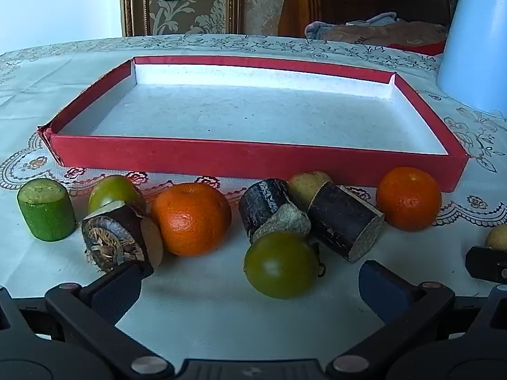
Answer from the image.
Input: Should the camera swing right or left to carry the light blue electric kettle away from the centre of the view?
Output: left
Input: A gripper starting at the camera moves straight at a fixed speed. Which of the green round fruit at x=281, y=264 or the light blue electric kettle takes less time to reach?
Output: the green round fruit
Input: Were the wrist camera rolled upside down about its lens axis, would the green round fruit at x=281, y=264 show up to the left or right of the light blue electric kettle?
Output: right
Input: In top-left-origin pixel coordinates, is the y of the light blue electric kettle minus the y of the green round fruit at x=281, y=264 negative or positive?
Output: negative
